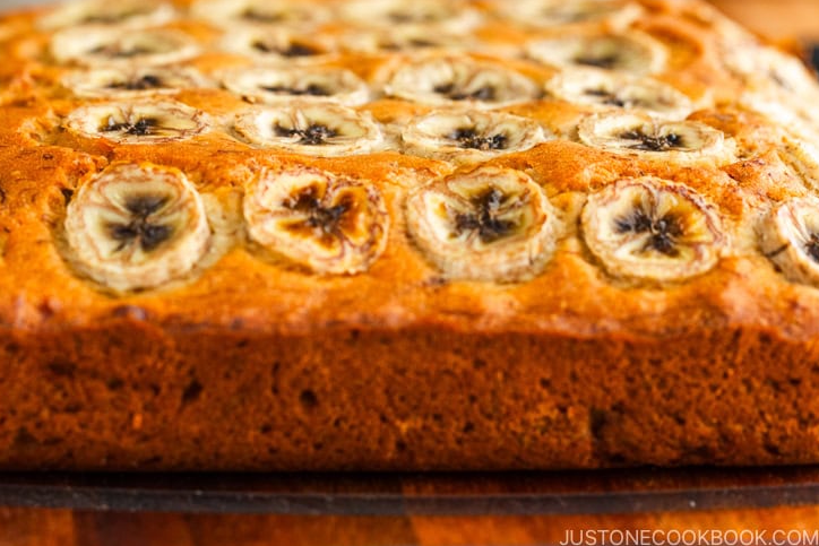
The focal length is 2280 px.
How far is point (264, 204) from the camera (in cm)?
40.4
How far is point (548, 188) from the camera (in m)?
0.41
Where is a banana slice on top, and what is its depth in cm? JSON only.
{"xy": [460, 83], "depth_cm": 45.1}
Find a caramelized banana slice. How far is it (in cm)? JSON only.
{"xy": [296, 84], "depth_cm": 45.0}
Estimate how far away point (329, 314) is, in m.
0.39
